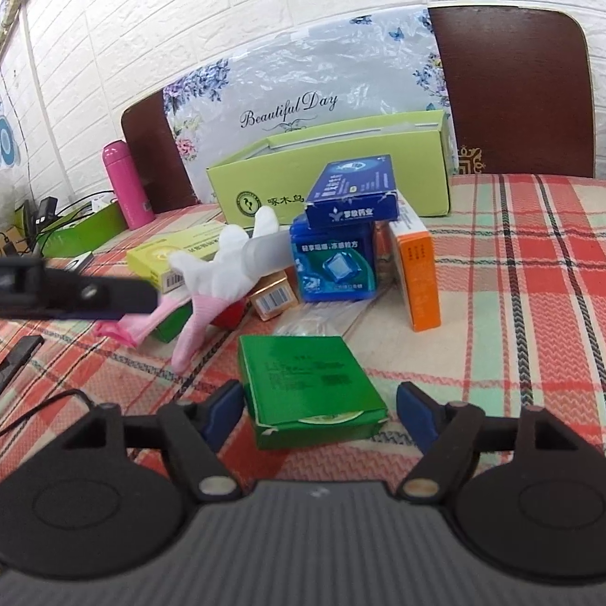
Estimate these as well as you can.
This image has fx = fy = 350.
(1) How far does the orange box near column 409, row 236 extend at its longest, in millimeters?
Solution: approx. 88 millimeters
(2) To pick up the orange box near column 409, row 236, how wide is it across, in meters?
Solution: approx. 0.022 meters
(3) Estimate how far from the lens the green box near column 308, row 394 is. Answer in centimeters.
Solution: approx. 13.1 centimeters
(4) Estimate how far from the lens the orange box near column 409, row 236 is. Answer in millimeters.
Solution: approx. 181 millimeters
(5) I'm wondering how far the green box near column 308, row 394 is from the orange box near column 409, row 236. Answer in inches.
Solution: approx. 4.0 inches
